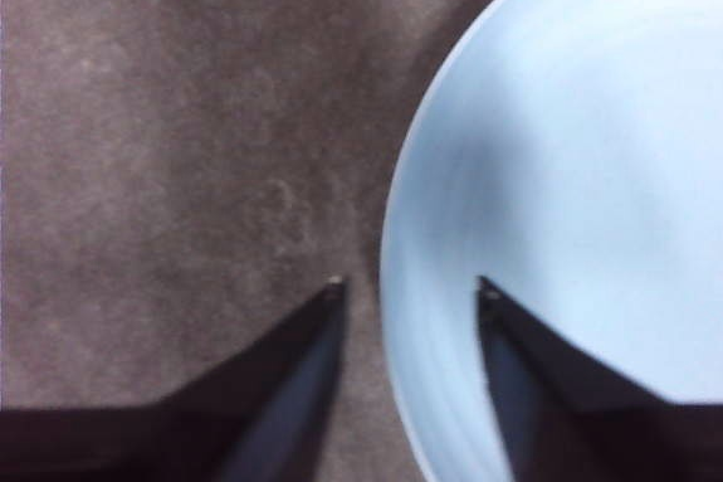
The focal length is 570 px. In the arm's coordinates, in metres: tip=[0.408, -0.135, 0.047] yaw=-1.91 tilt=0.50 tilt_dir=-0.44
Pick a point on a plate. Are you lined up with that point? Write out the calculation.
Plate: pixel (601, 160)
Spot straight below the gripper: (407, 290)
Offset right in the image: about 0.059 m
Offset up in the image: about 0.038 m
Image right, in the arm's axes = (cos(yaw), sin(yaw)) = (cos(-1.91), sin(-1.91)) = (-0.333, -0.943)
Image up, in the arm's axes = (-sin(yaw), cos(yaw)) = (0.943, -0.333)
Move = offset right * image right + offset up * image up = 0.059 * (-0.333, -0.943) + 0.038 * (0.943, -0.333) = (0.016, -0.068) m
Target = tip + move = (0.408, -0.135) + (0.016, -0.068) = (0.424, -0.203) m
Length of the move = sqrt(0.016^2 + (-0.068)^2) = 0.070 m
Lined up (within 0.02 m)? 0.070 >= 0.02, so no
